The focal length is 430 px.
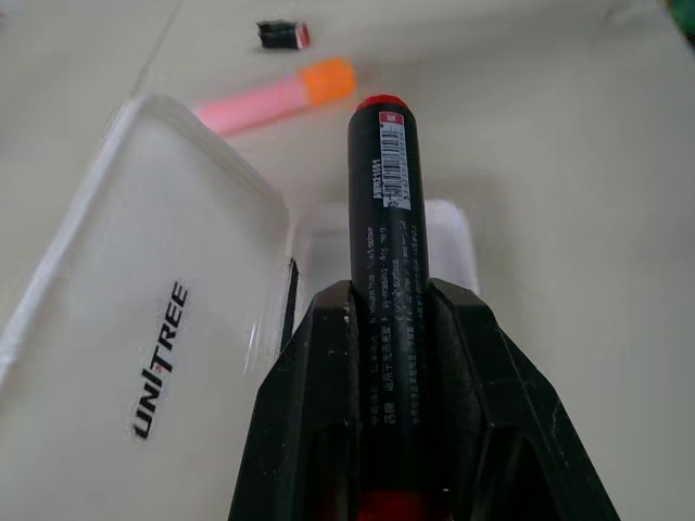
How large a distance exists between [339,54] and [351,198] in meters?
0.233

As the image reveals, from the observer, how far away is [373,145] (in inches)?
3.99

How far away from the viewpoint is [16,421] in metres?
0.099

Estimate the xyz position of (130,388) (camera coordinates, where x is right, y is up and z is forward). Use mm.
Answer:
(-63, -37, 125)

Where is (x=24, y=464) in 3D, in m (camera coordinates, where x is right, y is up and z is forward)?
(-0.075, -0.047, 0.098)

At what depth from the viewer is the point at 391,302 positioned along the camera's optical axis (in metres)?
0.085

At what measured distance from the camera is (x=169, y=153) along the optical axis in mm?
158

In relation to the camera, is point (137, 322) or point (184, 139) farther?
point (184, 139)

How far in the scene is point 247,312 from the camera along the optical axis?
170mm

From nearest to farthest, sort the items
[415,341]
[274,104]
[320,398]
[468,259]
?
[320,398], [415,341], [468,259], [274,104]

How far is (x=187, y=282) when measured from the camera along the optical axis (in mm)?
151

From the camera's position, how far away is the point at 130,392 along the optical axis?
0.124m

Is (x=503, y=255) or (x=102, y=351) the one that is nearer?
(x=102, y=351)

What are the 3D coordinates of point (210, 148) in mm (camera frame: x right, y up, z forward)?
(-57, 47, 177)

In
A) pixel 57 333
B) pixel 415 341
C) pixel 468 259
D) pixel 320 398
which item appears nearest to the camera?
pixel 320 398

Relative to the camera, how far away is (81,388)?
11.3 cm

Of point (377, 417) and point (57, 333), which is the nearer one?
point (377, 417)

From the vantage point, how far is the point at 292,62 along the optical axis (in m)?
0.299

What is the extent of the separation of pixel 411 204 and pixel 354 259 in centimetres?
1.8

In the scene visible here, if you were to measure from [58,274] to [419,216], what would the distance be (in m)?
0.096

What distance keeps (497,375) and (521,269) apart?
0.142 m

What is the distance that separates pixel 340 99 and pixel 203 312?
176 mm

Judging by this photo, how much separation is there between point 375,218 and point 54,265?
87 mm
